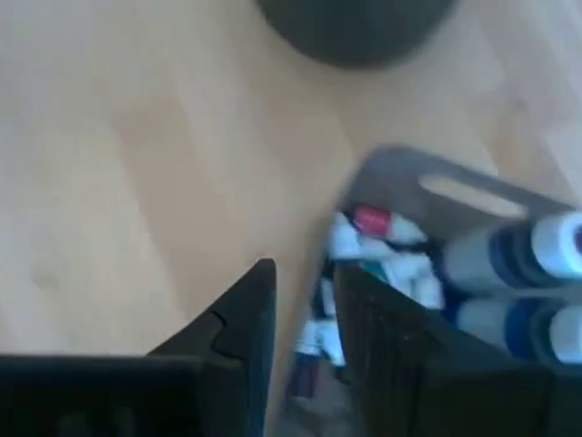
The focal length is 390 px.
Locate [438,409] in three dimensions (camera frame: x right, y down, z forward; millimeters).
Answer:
(19, 25, 53)

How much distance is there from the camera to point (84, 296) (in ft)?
0.743

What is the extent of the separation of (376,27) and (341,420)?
0.251 meters

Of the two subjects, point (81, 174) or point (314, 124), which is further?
point (314, 124)

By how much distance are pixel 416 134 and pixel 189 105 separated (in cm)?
15.9

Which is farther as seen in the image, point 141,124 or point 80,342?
point 141,124

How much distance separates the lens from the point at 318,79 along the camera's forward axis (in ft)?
0.928

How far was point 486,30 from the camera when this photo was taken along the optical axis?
12.42 inches

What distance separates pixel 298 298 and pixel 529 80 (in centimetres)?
24.3

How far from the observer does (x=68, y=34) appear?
0.260 meters

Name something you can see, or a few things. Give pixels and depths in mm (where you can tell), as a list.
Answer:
- tray [448,193]
- food coloring [518,250]: 192 mm

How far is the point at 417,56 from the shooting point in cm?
30.0

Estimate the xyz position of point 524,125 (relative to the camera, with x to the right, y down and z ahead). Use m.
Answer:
(0.172, -0.068, 0.303)

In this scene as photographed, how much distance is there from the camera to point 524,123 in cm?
30.3

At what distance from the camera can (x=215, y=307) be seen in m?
0.076

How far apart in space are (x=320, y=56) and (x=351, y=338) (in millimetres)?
237

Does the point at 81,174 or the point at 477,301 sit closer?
the point at 477,301

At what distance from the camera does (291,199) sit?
0.260 metres
